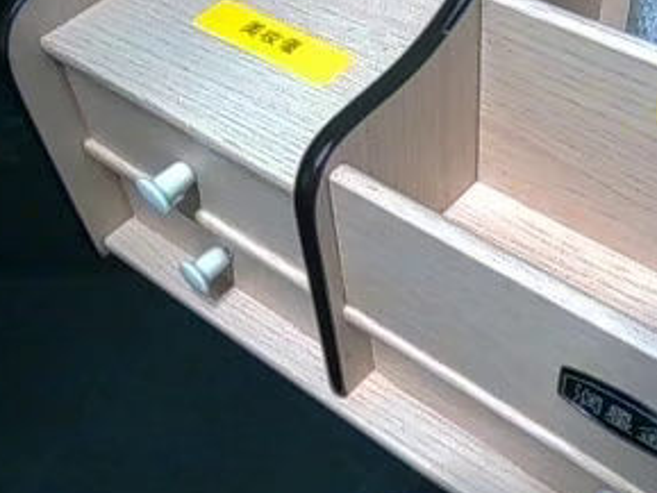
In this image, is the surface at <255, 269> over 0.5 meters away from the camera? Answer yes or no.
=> no
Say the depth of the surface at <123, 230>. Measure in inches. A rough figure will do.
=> 12 inches
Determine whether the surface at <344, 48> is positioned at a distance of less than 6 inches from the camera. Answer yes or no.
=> no
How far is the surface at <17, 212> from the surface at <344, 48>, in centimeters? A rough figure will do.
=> 16 centimeters
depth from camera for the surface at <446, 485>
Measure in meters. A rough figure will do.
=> 0.24 meters
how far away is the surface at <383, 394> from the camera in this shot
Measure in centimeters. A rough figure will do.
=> 26 centimeters
